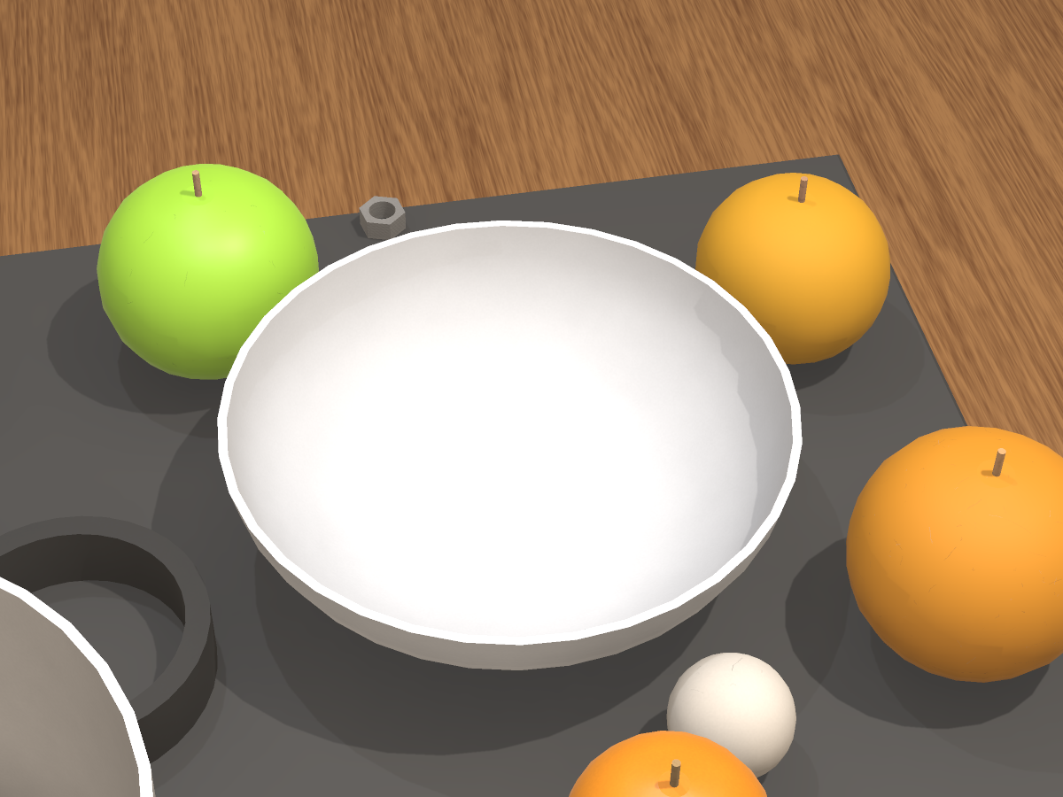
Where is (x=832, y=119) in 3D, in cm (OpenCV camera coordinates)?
(28.9, -26.7, 201.5)

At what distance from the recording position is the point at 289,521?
27.53 inches

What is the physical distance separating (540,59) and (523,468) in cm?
138.3

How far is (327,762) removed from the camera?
25.94 inches

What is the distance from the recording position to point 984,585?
63.2 centimetres

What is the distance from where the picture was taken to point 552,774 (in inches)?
25.86

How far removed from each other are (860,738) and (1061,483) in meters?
0.10

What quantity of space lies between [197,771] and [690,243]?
0.988 ft

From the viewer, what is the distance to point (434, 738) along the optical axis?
26.21 inches

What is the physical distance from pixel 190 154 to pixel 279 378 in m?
1.28

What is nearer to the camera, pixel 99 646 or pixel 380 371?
pixel 99 646

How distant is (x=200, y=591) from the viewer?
675 millimetres

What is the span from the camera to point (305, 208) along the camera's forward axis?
1.92m

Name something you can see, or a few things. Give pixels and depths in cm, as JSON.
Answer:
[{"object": "nut", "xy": [382, 211], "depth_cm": 83.8}]

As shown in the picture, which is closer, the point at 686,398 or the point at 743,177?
the point at 686,398

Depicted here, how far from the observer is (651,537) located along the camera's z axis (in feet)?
2.35

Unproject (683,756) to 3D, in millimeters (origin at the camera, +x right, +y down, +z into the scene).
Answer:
(43, 101, 594)
